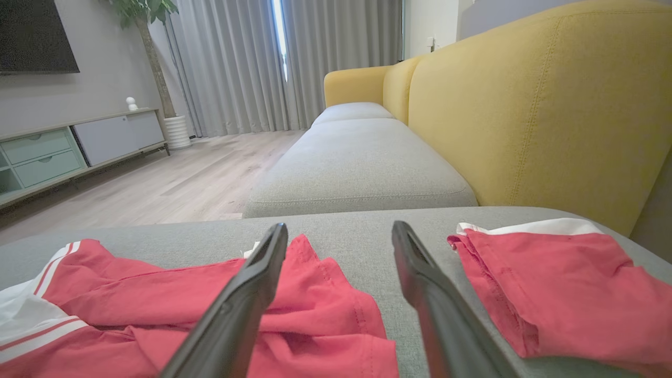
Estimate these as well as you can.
Operator: Depth check: which is nearer the camera, pixel (440, 146) or pixel (463, 346)?
Robot: pixel (463, 346)
Operator: Check whether the distance from the camera to pixel (290, 207) exceeds 40 cm.
Robot: yes
Operator: What depth does the camera see pixel (355, 276) at, in cm?
Robot: 27.4
Operator: camera to pixel (506, 84) distance pls
Measure in cm.
Robot: 50.9
